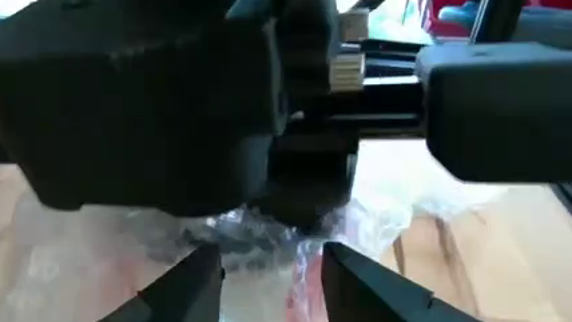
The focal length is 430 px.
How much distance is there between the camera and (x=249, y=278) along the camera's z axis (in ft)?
0.529

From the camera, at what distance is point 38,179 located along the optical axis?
0.273 ft

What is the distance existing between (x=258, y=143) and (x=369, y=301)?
3.4 centimetres

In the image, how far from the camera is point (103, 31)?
0.072 metres

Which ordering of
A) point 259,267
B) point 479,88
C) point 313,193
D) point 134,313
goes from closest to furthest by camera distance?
point 134,313 → point 479,88 → point 313,193 → point 259,267

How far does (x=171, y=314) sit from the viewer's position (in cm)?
6.4

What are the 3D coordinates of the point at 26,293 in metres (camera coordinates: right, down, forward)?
(-0.154, 0.078, 0.235)

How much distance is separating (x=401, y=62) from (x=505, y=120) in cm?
56.9

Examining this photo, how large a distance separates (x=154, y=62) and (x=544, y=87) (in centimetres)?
8.6

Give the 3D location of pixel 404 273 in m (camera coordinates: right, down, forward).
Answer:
(0.075, 0.072, 0.283)

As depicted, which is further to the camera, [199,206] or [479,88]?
[479,88]

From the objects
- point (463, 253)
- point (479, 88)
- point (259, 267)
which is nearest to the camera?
point (479, 88)

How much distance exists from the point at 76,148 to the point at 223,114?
30mm

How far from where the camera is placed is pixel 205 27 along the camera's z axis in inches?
2.57

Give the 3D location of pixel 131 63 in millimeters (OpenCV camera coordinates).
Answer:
(-24, -15, 66)

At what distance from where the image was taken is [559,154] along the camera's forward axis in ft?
0.348

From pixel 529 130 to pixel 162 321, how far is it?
91mm

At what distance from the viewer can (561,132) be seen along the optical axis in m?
0.104

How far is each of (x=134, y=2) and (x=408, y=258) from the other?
26.0 centimetres

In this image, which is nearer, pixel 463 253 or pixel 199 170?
pixel 199 170

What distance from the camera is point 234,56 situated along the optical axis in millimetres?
67

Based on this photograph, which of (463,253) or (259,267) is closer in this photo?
(259,267)

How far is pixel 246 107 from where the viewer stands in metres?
0.072
